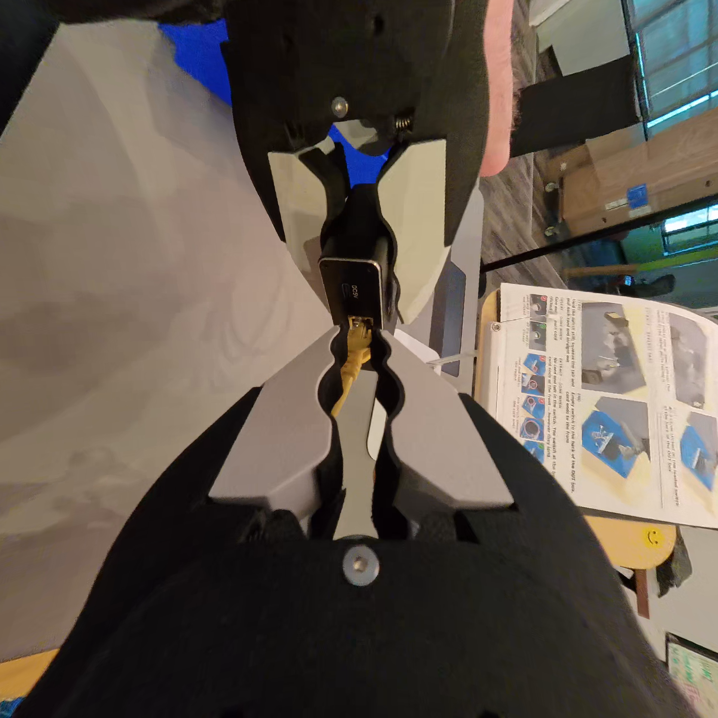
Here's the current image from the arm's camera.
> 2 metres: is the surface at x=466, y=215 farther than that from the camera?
no
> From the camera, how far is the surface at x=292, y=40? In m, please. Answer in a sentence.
The surface at x=292, y=40 is at a depth of 0.097 metres.
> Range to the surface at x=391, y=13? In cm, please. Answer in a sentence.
Measured from the camera, the surface at x=391, y=13 is 8.5 centimetres away.
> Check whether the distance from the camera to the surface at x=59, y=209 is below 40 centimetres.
yes
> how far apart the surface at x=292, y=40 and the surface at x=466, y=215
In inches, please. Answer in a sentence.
Measured point to point, the surface at x=292, y=40 and the surface at x=466, y=215 are 30.1 inches apart.
